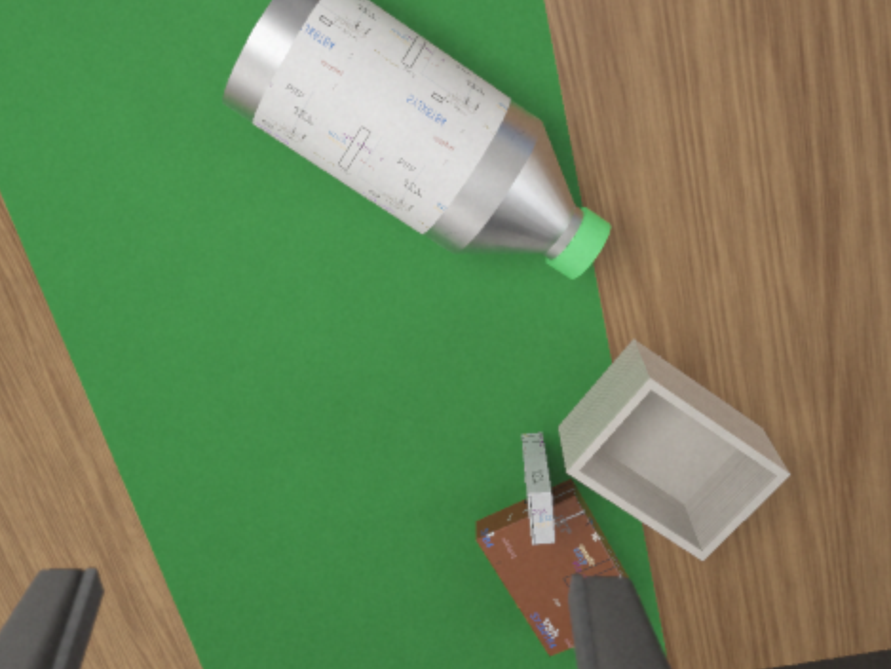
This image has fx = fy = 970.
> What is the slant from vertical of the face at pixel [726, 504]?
0 deg
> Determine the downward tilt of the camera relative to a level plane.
69 deg
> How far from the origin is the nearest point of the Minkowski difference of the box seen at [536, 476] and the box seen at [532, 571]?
0.2 in
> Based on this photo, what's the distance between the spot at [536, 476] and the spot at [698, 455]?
3.8 in
